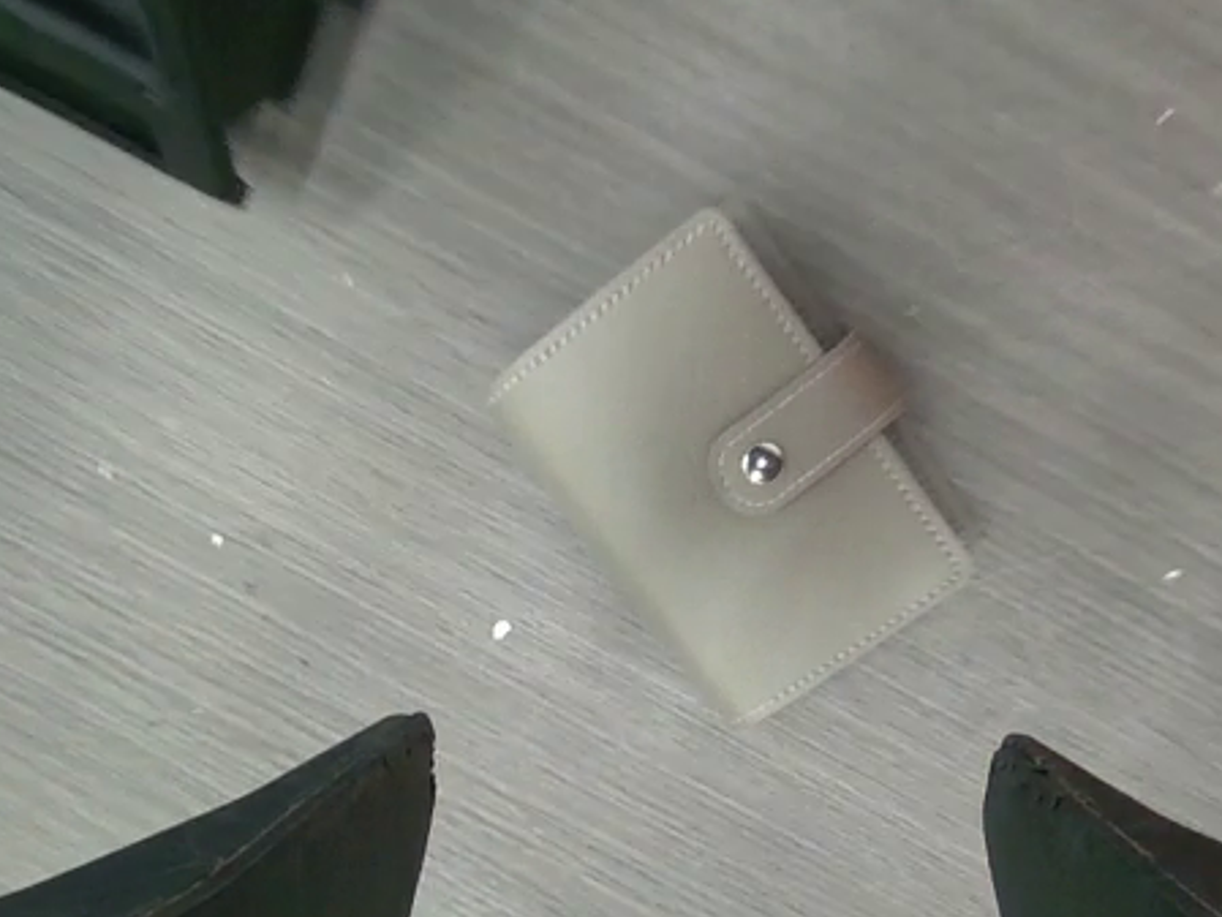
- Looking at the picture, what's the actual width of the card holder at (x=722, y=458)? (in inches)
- 4.2 inches.
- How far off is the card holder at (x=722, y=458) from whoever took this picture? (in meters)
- 0.261 meters.
